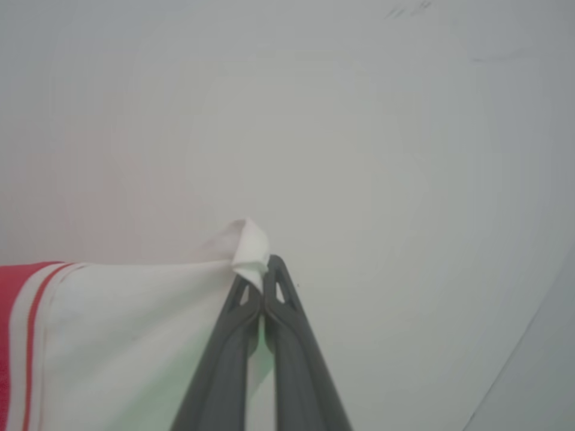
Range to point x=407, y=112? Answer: 35.6 cm
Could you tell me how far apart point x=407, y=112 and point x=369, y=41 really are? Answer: 9.4 cm
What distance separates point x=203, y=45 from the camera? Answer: 35.4 cm
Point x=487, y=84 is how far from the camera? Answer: 35.0 cm
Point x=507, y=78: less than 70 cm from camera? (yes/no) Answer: yes
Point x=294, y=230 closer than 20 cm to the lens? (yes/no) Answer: no
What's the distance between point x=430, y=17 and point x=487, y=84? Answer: 10.1 cm
